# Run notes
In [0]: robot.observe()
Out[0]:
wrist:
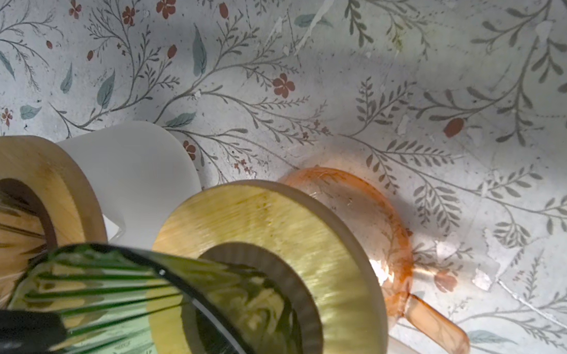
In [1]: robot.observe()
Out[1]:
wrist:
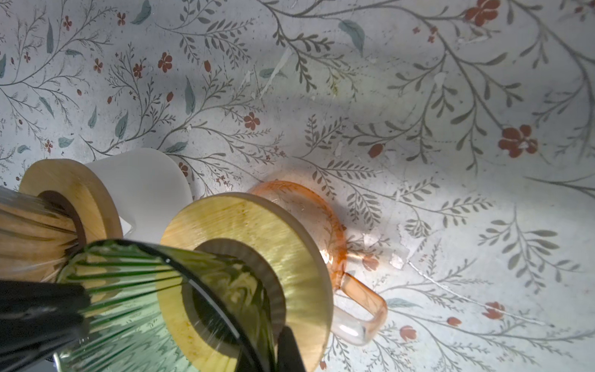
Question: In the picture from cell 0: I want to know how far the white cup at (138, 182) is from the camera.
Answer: 20.3 centimeters.

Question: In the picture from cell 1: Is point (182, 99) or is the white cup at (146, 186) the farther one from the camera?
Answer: Point (182, 99).

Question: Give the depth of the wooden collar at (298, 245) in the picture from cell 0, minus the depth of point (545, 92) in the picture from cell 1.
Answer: -4.4 centimeters.

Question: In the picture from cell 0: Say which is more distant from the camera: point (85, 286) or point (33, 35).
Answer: Point (33, 35).

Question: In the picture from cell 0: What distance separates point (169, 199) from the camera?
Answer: 22.0 centimeters.

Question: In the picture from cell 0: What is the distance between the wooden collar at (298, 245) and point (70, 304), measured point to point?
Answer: 6.9 centimeters.

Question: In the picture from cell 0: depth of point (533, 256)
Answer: 16.9 centimeters.

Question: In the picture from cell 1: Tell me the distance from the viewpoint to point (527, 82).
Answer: 16.5 centimeters.

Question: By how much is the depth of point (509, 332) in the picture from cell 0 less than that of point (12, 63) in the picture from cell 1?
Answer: 12.2 centimeters.

